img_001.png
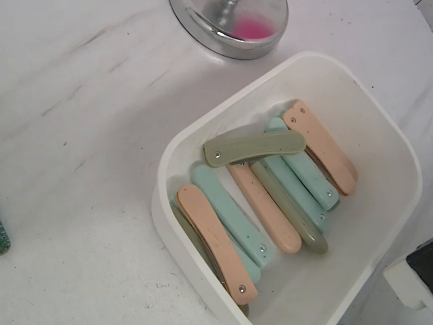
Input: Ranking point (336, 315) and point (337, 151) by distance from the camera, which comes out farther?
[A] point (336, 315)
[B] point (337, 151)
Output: [B] point (337, 151)
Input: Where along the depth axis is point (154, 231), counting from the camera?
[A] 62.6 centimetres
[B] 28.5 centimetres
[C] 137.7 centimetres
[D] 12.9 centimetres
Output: [B] 28.5 centimetres
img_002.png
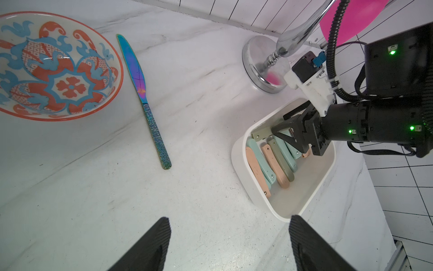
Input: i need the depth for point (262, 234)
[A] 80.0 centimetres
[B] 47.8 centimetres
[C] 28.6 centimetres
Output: [C] 28.6 centimetres
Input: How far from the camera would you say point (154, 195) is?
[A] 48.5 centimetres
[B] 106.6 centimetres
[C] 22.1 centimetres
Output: [C] 22.1 centimetres
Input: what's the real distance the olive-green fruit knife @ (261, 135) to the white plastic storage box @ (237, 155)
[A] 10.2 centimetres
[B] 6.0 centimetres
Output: [A] 10.2 centimetres
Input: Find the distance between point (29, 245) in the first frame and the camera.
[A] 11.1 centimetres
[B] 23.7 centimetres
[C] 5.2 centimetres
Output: [B] 23.7 centimetres
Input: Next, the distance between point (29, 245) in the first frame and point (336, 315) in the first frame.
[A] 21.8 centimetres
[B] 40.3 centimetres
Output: [A] 21.8 centimetres
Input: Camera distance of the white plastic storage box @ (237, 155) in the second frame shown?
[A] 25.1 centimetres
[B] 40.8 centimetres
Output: [A] 25.1 centimetres
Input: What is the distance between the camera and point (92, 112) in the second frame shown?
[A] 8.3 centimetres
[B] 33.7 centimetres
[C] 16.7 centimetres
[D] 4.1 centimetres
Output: [C] 16.7 centimetres
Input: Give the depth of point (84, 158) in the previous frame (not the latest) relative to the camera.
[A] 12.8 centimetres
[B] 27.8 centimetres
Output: [B] 27.8 centimetres
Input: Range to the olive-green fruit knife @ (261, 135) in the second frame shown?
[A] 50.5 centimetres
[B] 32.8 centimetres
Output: [B] 32.8 centimetres
